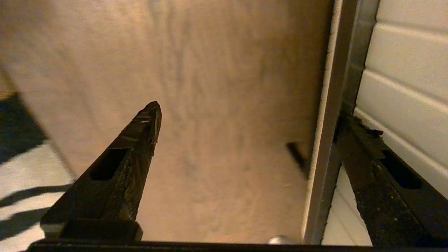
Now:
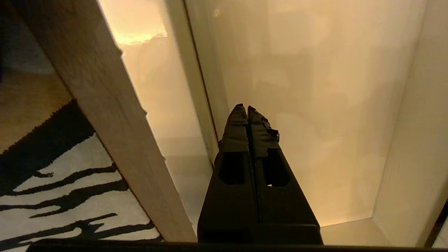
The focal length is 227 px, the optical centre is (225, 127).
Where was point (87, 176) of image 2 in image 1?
[35, 197]
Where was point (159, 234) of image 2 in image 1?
out of view
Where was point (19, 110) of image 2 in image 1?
out of view
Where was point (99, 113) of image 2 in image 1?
[56, 114]
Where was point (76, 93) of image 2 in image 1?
[20, 84]
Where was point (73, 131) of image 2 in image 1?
[14, 136]
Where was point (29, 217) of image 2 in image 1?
out of view
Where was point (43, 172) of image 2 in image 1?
out of view
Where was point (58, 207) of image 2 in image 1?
out of view
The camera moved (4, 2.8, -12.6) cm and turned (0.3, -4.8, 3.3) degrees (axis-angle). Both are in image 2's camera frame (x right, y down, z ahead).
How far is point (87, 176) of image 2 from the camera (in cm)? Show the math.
Same point in image 1: (35, 197)
Lens distortion: small
Corrected for the turn = (35, 197) rotated by (-0.3, 4.8, -3.3) degrees = (69, 204)
Shift in y = 204 − 176 = 28 px
Pixels from centre = 204 − 127 = 77 px
Depth = (focal length × move down − pixels from centre × move ahead) ÷ shift = (227 × 2.8 − 77 × (-12.6)) ÷ 28 = (635.6 − (-970.2)) ÷ 28 = 1605.8 ÷ 28 = 57.4 cm
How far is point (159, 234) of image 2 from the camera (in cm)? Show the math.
Same point in image 1: out of view, so can't triangulate
Depth by eye ≈ 73.1 cm
